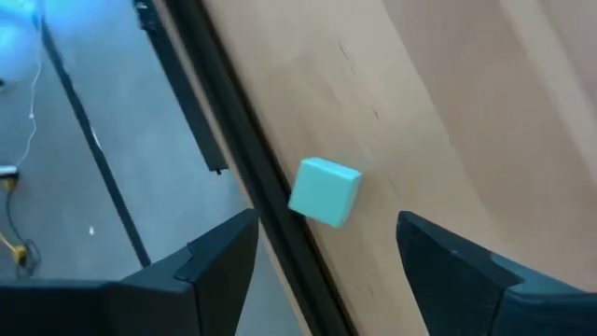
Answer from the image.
Question: Where along the depth axis is the point at (158, 136), counting from the camera?
A. 264 cm
B. 129 cm
Answer: B

Question: Can you tell how far the point at (180, 217) is from the camera?
A. 86 cm
B. 292 cm
C. 130 cm
D. 195 cm
Answer: C

Question: Compute the depth of the point at (425, 42) in camera coordinates.
A. 25 cm
B. 16 cm
Answer: B

Question: How far off is the point at (201, 249) from the point at (87, 63)?
A. 97 cm
B. 29 cm
C. 53 cm
D. 177 cm
Answer: D

Question: For this image, determine the depth of the point at (159, 138).
A. 129 cm
B. 85 cm
C. 196 cm
Answer: A

Question: how far is it the point at (425, 42) to the point at (159, 138)
A. 132 cm
B. 79 cm
Answer: A

Question: Estimate the distance from the camera to the point at (201, 249).
A. 4 cm
B. 7 cm
Answer: B

